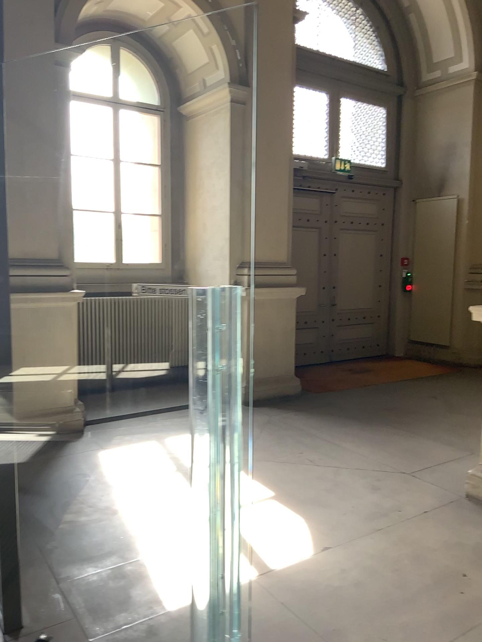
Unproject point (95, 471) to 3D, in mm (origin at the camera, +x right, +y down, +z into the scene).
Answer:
(-1065, 1162, 3941)

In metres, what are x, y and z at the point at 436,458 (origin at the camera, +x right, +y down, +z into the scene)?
(1.59, 1.18, 4.34)

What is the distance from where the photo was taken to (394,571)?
2.76 metres

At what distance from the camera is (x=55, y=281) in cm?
470

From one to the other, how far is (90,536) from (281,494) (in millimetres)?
1285

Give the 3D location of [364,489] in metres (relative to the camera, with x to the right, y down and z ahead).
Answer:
(0.87, 1.23, 3.76)

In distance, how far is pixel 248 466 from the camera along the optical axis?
13.5 feet

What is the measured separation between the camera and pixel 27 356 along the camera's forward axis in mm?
4715

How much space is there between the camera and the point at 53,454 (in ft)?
14.1

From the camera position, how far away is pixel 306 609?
96.8 inches

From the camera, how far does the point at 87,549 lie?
295 centimetres

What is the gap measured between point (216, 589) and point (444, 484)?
9.11 feet

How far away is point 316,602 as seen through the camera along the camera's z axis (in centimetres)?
251

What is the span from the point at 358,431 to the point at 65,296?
2957 mm

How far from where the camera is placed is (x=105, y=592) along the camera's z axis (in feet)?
8.43

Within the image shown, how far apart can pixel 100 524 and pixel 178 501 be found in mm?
534
